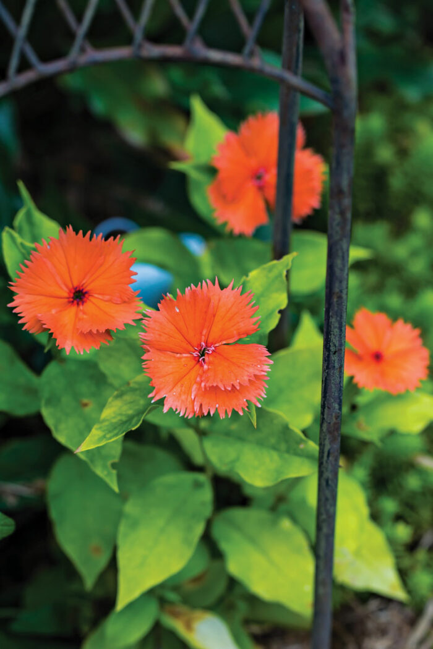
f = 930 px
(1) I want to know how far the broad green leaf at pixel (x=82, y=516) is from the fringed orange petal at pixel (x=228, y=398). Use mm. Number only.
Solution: 146
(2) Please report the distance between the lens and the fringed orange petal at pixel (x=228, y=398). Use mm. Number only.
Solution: 351
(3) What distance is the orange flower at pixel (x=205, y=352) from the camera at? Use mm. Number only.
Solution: 356
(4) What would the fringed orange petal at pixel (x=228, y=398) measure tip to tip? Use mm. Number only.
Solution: 27
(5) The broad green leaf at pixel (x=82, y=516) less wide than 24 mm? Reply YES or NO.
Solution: NO
